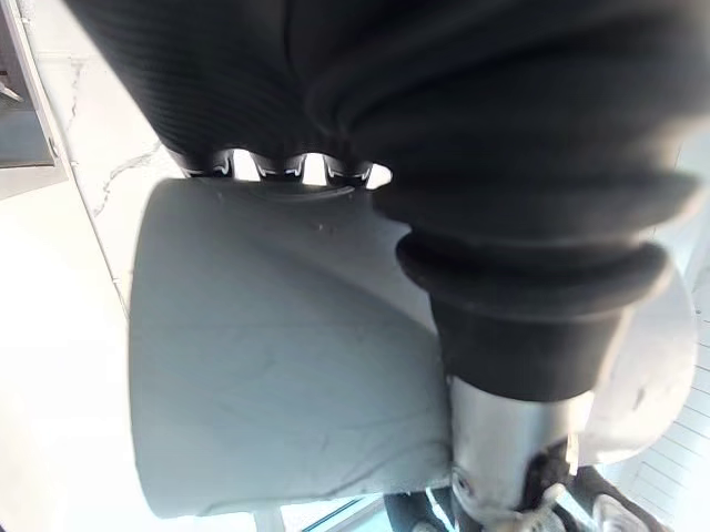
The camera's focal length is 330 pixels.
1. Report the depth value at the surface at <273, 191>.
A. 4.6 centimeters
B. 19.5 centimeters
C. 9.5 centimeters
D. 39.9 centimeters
C
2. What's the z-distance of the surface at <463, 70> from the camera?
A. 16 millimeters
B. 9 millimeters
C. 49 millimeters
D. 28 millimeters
C
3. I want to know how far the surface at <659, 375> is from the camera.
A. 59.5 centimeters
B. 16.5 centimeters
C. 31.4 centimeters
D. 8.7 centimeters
D
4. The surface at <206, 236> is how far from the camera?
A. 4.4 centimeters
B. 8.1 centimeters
B
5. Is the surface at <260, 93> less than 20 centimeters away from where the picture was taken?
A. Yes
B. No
A
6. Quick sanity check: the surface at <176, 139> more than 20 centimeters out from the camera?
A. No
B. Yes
A
